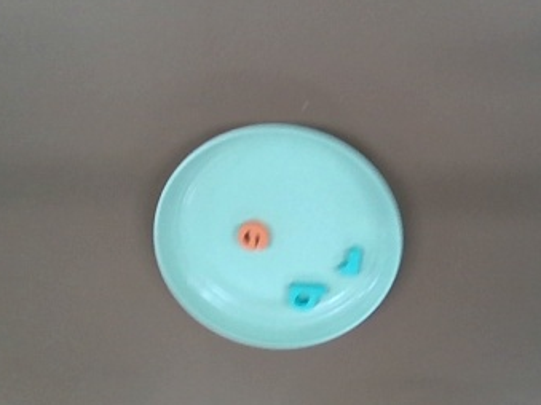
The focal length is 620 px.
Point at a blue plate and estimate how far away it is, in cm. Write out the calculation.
Pixel: (280, 225)
Edges: (155, 236), (401, 236)
Apparent span = 401 - 155 = 246 px
True span ≈ 20.1 cm
Depth = focal length · true span / apparent span = 620 · 20.1 / 246 = 50.7 cm
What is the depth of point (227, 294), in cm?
54.0
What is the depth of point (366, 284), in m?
0.520
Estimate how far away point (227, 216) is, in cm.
51.0
